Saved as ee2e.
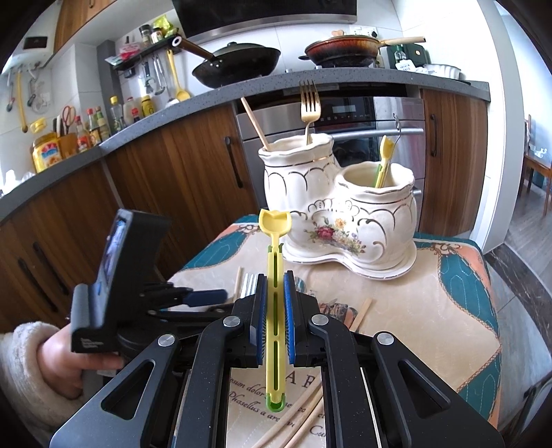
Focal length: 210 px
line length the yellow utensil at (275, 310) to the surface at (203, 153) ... 0.54 meters
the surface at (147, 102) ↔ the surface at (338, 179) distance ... 1.14 meters
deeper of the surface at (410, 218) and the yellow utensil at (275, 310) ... The surface at (410, 218)
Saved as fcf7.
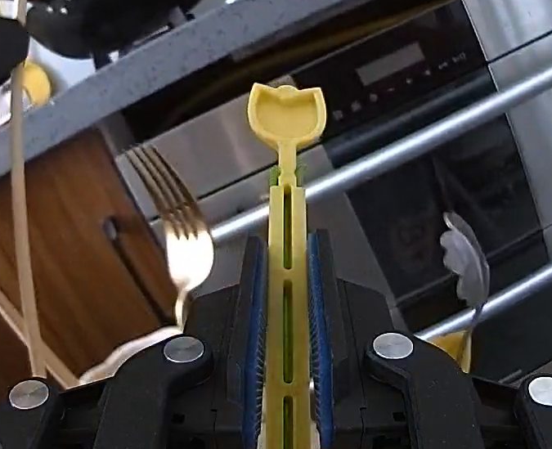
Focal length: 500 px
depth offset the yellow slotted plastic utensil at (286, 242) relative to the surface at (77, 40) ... -0.54 meters
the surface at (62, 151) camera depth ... 0.49 meters
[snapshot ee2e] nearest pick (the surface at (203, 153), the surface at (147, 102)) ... The surface at (203, 153)
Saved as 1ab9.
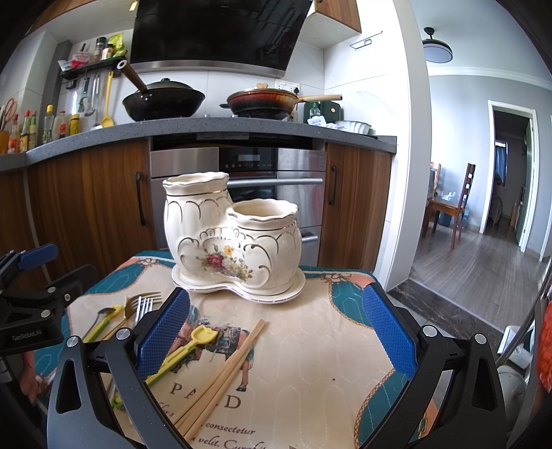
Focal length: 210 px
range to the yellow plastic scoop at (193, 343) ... 0.18 meters
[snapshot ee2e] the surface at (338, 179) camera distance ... 0.20 meters
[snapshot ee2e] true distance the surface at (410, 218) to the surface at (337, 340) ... 0.16 meters
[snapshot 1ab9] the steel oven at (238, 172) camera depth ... 0.61 meters
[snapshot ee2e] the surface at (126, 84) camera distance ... 0.78 meters
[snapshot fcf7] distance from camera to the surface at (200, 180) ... 0.50 meters
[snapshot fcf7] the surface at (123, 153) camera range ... 0.50 meters
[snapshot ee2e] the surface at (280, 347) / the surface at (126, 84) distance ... 1.41 meters
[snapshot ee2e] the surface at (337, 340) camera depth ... 0.06 meters
